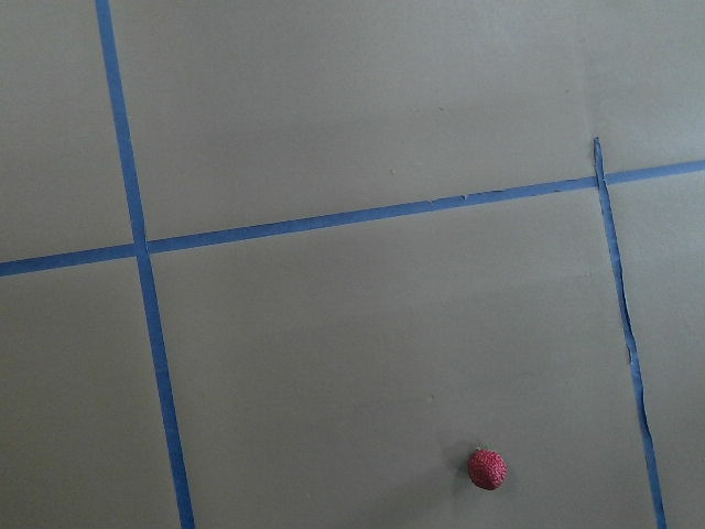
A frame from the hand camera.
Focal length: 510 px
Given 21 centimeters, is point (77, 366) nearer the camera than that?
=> No
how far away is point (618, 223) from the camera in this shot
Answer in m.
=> About 0.47 meters
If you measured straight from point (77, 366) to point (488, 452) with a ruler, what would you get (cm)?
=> About 33 centimeters
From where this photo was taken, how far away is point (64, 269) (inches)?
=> About 15 inches
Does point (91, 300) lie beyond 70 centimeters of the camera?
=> No
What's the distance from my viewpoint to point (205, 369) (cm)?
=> About 39 centimeters
